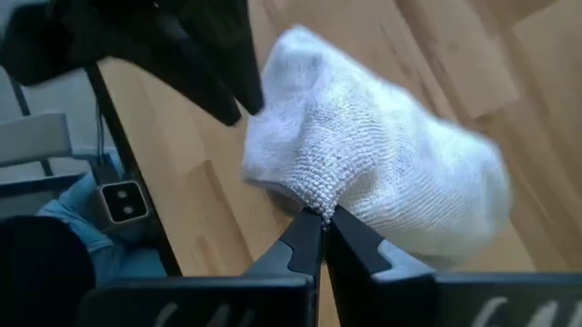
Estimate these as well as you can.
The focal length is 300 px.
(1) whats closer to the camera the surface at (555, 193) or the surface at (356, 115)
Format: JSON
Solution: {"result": "surface at (356, 115)"}
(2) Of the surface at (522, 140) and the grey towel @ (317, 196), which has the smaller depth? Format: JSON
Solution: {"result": "grey towel @ (317, 196)"}
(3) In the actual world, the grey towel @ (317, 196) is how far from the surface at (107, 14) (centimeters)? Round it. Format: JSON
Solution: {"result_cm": 12}
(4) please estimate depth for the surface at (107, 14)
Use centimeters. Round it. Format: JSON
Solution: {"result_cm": 13}
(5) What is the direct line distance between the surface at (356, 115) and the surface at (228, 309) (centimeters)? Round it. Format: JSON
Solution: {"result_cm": 10}
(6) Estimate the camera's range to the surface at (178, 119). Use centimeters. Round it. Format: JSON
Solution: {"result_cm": 32}
